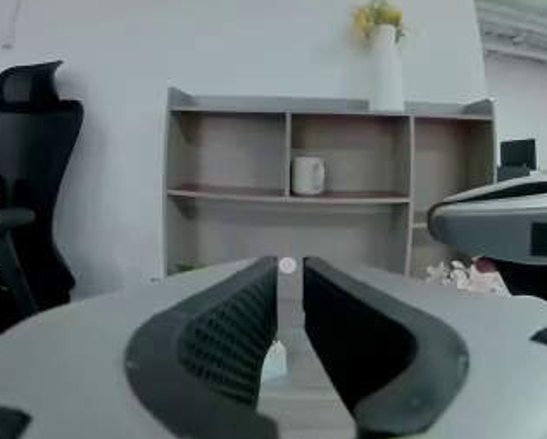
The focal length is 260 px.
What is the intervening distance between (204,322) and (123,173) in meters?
0.870

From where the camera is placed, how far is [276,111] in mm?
573

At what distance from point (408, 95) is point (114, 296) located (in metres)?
0.819

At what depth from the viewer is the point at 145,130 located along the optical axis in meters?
0.752

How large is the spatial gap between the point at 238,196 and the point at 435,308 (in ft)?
1.931

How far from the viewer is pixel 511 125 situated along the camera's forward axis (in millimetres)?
2871

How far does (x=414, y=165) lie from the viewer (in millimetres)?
695

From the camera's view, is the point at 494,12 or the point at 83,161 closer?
the point at 83,161

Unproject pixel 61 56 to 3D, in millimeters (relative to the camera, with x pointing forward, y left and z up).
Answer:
(718, 841, 547)

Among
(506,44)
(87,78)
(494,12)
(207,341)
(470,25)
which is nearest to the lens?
(207,341)

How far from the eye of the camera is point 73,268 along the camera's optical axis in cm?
90.8

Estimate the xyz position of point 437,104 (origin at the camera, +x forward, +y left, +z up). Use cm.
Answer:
(64.3, -49.9, 31.8)

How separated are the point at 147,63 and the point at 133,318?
89.0 cm

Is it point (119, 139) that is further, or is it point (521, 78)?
point (521, 78)

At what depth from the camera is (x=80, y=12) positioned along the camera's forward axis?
0.670 m

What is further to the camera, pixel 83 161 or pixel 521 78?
pixel 521 78

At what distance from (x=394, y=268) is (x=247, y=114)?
0.591 m

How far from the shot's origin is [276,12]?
2.041 feet

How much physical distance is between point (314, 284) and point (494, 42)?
177.93 inches

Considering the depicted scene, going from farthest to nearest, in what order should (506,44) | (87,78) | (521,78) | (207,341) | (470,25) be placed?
(521,78) → (506,44) → (87,78) → (470,25) → (207,341)

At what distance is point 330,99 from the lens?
2.222 feet

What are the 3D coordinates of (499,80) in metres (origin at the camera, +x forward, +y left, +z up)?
(2.713, -3.443, 1.832)

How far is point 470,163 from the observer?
0.660m
